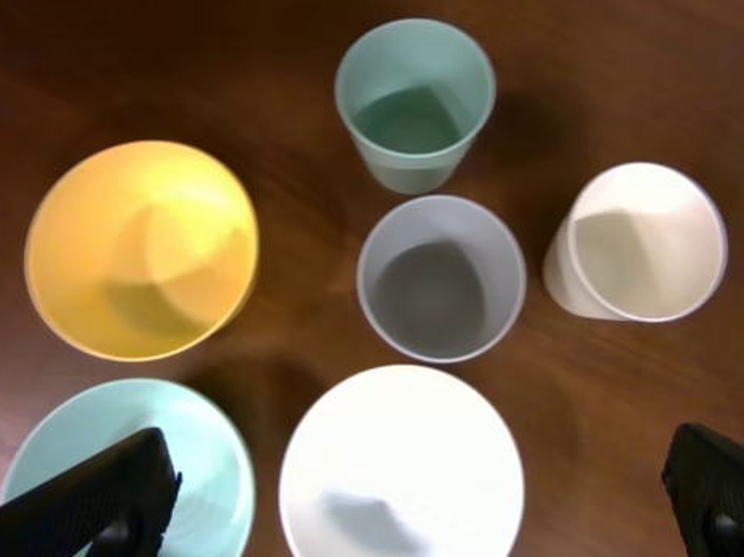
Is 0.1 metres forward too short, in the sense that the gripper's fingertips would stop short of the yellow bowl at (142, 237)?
Yes
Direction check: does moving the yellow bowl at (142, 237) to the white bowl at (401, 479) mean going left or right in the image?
Right
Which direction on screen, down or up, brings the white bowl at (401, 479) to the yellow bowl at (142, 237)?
Up
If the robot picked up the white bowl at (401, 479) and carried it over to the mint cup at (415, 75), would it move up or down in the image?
Up
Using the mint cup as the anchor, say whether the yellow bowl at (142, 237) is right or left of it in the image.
Left
